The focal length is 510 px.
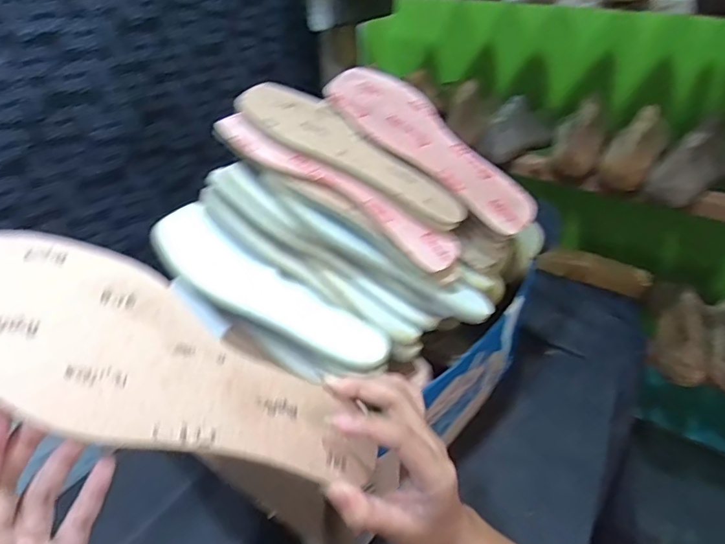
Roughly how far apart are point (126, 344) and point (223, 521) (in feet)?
1.17

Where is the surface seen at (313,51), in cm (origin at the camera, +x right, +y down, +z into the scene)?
(-8.4, -37.8, 86.5)

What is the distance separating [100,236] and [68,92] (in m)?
0.19

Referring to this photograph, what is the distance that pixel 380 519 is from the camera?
290 millimetres

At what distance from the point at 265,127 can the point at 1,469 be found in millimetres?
319

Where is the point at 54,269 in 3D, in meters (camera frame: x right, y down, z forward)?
(-0.156, -0.001, 0.254)

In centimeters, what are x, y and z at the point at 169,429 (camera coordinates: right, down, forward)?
(-9.2, 7.5, 24.2)

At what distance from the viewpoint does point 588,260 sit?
869 mm

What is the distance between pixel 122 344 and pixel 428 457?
17.5 centimetres

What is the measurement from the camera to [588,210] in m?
1.01

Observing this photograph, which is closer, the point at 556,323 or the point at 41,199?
the point at 41,199

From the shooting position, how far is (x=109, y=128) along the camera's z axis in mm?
630

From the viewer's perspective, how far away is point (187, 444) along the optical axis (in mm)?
243

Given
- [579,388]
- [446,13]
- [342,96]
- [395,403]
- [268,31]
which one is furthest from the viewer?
[446,13]

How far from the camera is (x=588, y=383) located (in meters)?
0.67

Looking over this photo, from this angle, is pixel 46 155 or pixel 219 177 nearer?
pixel 219 177

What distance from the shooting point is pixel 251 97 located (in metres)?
0.47

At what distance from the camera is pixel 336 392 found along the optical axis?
1.005 feet

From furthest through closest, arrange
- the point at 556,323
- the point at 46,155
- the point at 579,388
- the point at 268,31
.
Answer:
the point at 268,31, the point at 556,323, the point at 579,388, the point at 46,155

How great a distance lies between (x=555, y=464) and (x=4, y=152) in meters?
0.70

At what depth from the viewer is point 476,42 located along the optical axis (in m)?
0.99

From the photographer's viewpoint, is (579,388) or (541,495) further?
(579,388)

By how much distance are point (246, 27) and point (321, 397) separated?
654 mm
